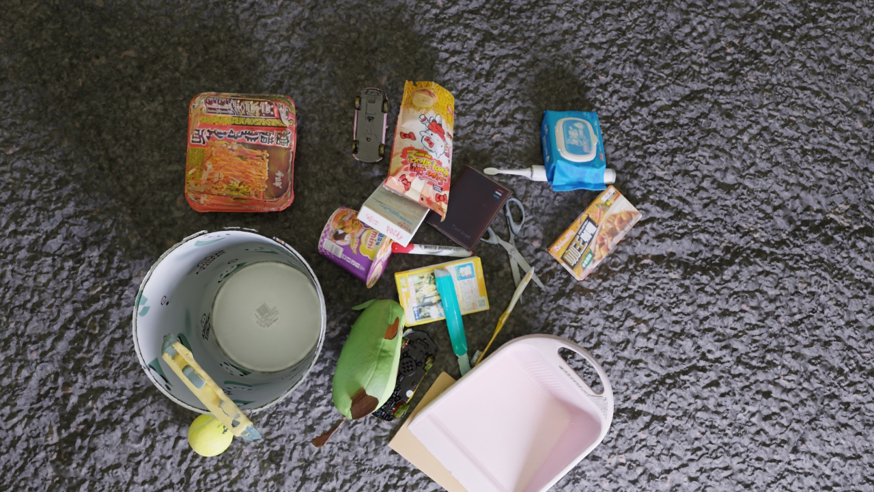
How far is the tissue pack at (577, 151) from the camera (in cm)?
102.1
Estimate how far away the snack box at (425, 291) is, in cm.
100.7
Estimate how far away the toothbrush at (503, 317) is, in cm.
102.1
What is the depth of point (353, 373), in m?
0.87
